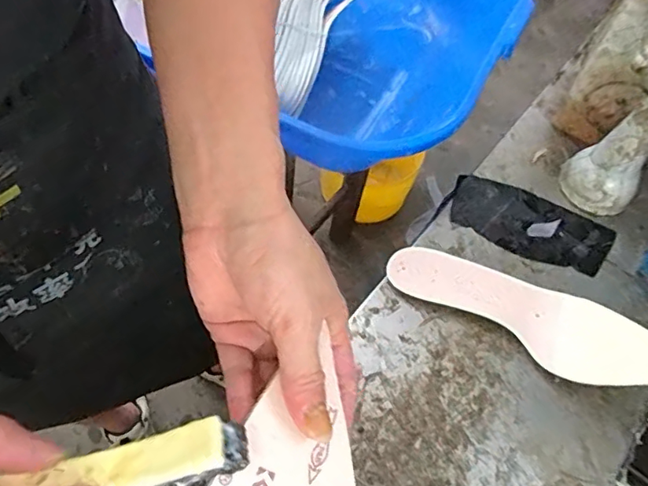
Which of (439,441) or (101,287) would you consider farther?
(101,287)

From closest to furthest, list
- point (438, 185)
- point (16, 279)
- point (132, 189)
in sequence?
point (16, 279)
point (132, 189)
point (438, 185)

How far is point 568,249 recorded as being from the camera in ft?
1.743

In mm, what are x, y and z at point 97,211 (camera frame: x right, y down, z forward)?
(-173, -24, 392)

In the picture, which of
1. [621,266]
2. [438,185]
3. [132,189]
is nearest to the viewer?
[132,189]

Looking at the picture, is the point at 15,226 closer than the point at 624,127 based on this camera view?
Yes

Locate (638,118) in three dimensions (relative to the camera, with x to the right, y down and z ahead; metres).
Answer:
(0.275, -0.109, 0.481)

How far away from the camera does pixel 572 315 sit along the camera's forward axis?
46.9 centimetres

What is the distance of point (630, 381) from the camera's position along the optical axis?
425 mm

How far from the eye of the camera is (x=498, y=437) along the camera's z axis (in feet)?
1.417

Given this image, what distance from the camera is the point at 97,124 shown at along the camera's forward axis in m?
0.351

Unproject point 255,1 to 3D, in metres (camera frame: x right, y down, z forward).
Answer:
(-0.036, -0.125, 0.273)

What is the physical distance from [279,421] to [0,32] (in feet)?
0.747

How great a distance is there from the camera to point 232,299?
253 millimetres

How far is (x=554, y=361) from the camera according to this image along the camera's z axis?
451mm

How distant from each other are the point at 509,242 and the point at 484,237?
2.5cm

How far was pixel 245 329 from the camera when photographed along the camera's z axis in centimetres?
26.6

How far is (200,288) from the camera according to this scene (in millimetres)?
253

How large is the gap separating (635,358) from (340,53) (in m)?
0.578

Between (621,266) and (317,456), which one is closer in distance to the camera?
(317,456)

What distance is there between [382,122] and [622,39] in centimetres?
29.0

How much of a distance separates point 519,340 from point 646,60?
9.61 inches
